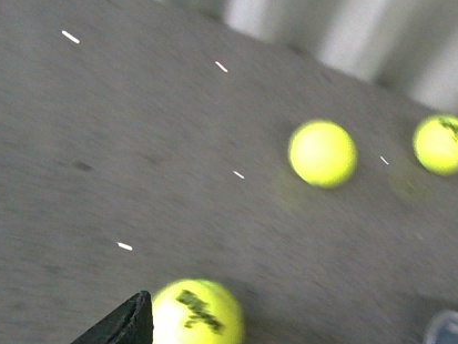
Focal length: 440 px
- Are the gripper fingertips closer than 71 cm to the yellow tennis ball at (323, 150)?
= Yes
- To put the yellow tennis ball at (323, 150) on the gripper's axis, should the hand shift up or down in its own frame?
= Down
